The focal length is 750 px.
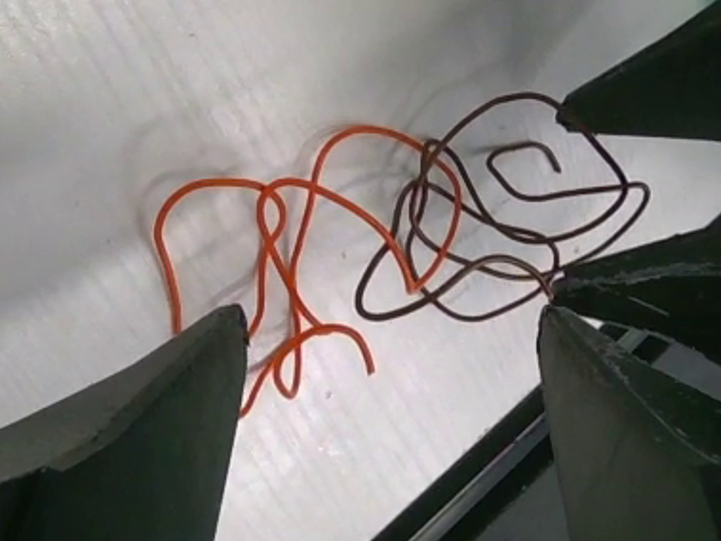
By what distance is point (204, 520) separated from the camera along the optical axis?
12.4 cm

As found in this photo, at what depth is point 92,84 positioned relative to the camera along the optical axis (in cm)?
16.5

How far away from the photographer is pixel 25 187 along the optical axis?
16.4 cm

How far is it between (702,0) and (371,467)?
211mm

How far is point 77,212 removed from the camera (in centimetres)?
17.2

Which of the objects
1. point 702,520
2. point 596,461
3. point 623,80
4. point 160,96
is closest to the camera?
point 702,520

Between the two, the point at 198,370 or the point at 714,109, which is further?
the point at 714,109

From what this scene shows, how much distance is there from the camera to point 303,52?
7.47 inches

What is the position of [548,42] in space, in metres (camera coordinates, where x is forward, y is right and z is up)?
(0.236, 0.061, 0.074)

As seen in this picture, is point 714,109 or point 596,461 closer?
point 596,461

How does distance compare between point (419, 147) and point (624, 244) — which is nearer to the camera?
point (419, 147)

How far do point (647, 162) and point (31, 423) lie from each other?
25.1 cm

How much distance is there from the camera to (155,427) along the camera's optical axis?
98 mm

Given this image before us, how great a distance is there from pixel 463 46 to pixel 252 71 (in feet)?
0.22

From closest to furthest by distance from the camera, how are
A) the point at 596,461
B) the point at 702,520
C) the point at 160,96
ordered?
the point at 702,520
the point at 596,461
the point at 160,96

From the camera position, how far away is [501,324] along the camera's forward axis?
0.26 m

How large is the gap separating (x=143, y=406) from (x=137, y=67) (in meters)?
0.10

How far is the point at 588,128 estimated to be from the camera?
22.6 centimetres

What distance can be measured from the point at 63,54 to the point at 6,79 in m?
0.01

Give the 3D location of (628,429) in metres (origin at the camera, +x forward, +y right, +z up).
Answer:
(0.093, 0.034, -0.020)

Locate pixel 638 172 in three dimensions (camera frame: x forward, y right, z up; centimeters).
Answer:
(28.2, 10.8, 3.8)

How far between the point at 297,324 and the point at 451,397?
0.244 feet

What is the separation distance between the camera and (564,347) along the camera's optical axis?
0.13 meters
